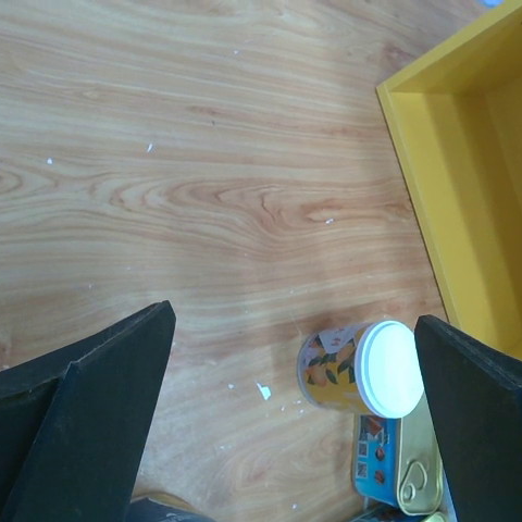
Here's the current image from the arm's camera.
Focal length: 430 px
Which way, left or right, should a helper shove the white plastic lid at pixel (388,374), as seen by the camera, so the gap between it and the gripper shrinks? left
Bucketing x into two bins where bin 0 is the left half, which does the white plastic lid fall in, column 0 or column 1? column 1
